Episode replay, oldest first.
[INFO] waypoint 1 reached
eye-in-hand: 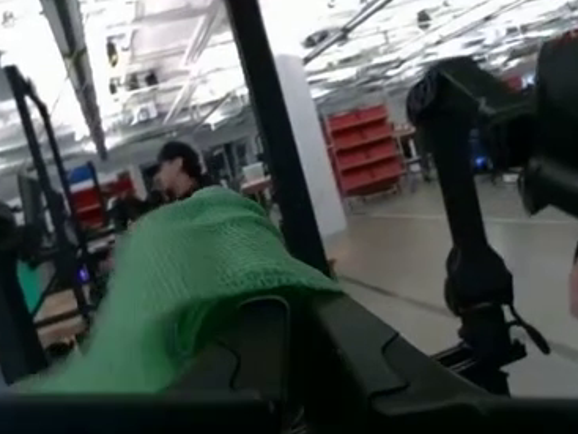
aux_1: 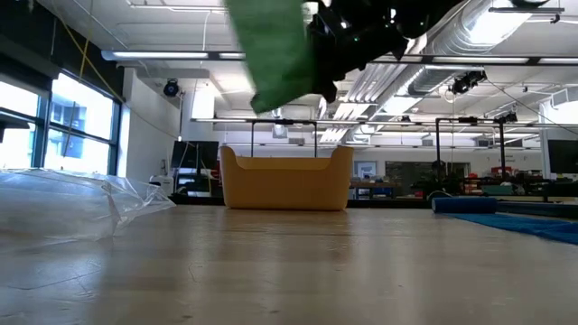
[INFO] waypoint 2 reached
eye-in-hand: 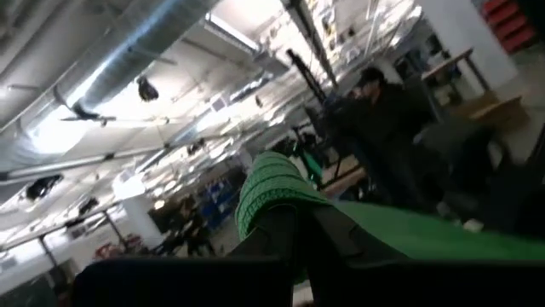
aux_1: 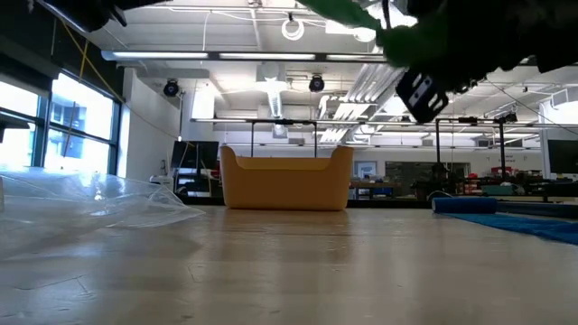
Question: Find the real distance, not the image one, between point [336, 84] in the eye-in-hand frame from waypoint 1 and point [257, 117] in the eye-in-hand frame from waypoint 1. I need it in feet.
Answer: 16.9 feet

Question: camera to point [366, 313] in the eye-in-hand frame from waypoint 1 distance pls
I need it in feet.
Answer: 0.3 feet

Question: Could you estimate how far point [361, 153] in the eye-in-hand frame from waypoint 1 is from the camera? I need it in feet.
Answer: 18.8 feet

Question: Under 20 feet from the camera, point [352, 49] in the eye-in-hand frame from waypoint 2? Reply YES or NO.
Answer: YES

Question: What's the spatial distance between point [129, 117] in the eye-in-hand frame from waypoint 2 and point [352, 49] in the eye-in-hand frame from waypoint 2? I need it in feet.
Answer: 12.7 feet

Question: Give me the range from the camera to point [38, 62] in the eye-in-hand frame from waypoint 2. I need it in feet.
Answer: 8.2 feet

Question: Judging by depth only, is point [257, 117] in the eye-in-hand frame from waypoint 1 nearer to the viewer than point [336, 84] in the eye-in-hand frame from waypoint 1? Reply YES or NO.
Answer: YES

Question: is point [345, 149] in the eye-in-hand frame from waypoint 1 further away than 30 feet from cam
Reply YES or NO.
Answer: NO

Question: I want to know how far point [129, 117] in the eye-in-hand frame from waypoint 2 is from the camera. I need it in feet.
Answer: 13.3 feet

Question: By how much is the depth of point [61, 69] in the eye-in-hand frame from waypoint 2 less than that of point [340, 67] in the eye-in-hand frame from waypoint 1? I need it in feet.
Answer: 9.4 feet

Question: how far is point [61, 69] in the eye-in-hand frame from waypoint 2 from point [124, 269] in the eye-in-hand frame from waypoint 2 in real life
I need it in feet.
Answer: 11.6 feet

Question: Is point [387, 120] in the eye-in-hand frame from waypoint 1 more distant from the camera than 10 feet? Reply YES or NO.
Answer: YES

